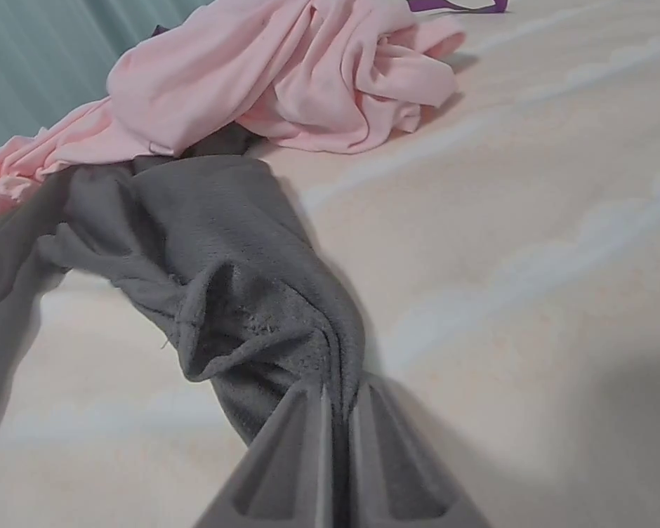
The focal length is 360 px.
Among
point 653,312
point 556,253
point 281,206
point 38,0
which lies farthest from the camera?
point 38,0

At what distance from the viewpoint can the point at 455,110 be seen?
15.1 cm

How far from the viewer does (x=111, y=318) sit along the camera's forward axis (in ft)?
0.469

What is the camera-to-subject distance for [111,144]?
0.205 metres

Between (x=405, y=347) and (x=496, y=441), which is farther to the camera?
(x=405, y=347)

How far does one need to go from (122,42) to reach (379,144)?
4.831ft

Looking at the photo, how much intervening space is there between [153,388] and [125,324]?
0.040 metres

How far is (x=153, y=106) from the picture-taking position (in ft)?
0.560

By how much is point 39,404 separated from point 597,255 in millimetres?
204

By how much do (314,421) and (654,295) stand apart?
0.082m

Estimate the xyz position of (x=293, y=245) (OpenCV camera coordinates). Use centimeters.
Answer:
(-1.1, -0.5, 11.0)

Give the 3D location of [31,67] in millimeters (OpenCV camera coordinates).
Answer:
(-1250, -746, 1088)

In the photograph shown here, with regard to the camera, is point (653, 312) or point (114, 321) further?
point (114, 321)

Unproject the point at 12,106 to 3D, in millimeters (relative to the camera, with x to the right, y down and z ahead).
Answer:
(-1422, -628, 1190)

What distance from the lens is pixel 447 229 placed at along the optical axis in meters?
0.109

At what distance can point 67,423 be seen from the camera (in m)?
0.114

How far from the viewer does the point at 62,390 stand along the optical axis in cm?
12.7

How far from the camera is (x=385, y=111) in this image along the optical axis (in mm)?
147

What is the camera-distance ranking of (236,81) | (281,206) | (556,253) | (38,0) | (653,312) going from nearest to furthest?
(653,312) < (556,253) < (281,206) < (236,81) < (38,0)

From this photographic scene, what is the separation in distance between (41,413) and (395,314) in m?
0.144

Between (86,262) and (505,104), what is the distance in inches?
8.47

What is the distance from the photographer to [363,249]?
11.8cm

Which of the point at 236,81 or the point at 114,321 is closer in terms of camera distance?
the point at 114,321
